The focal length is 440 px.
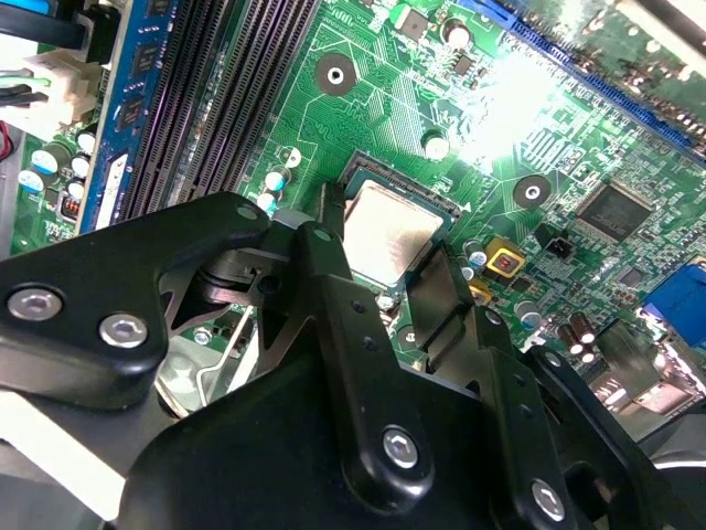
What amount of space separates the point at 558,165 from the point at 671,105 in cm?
5.0

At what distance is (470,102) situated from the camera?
13.3 cm

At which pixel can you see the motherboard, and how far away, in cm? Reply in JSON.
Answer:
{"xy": [520, 99], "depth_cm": 13.2}

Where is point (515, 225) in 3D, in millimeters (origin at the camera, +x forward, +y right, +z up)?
(155, 58, 13)

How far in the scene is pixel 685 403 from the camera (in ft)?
0.50

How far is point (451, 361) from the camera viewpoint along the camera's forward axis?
11.5cm

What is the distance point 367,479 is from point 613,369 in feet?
0.48

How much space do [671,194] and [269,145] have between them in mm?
136

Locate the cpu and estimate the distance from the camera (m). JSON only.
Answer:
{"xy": [392, 228], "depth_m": 0.151}

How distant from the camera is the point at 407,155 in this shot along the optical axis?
143mm

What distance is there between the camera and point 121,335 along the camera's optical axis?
0.06m

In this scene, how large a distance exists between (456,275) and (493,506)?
7.6 centimetres

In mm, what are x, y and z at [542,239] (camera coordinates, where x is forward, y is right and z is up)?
(155, 68, 8)

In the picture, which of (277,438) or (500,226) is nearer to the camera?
(277,438)

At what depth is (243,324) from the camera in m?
0.17

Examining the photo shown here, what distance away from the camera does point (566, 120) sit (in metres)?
0.14

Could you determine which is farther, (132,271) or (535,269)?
(535,269)

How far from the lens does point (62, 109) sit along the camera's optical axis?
117 mm

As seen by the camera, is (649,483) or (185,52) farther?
(185,52)
